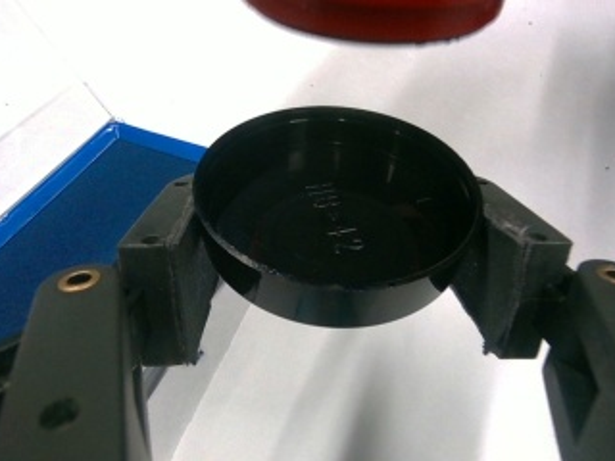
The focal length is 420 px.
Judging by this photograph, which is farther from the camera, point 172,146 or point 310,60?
point 310,60

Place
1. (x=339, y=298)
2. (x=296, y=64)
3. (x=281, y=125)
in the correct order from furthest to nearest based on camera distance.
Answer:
1. (x=296, y=64)
2. (x=281, y=125)
3. (x=339, y=298)

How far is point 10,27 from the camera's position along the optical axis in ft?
1.02

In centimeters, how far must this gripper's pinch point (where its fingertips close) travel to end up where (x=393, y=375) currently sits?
6.1

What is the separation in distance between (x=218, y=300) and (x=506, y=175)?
0.13 m

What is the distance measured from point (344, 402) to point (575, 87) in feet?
0.67

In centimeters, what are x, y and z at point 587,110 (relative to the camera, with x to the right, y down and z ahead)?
(13.9, -6.0, 20.7)

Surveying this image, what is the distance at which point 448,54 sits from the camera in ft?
0.81

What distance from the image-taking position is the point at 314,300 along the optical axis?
0.07 meters

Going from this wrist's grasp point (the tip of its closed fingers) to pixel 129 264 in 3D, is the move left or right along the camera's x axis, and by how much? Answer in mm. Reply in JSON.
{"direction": "left", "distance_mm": 36}

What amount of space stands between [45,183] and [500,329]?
0.592 feet

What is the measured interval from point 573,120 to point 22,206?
0.25 metres

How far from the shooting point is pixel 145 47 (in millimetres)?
278

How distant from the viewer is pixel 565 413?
0.07 metres

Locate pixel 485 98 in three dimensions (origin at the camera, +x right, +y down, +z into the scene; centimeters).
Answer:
(9.3, -6.9, 21.8)

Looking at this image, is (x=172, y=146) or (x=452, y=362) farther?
(x=172, y=146)

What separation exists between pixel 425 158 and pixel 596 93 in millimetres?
168

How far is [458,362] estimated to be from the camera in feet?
0.44

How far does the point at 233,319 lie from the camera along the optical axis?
149 millimetres

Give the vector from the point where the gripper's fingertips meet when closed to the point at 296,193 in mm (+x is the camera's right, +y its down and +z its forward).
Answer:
(-7, -5, 3)

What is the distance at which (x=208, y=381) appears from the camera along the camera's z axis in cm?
13.6

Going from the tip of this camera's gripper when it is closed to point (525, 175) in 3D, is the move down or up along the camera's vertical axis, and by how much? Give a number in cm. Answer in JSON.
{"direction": "up", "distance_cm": 2.0}

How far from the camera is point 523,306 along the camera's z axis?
7.6 centimetres

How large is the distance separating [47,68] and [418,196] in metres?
0.27

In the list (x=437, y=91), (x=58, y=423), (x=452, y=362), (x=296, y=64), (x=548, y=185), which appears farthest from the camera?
(x=296, y=64)

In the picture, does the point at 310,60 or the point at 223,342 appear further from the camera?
the point at 310,60

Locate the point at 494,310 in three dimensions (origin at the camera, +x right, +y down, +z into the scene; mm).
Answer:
(37, 16, 82)
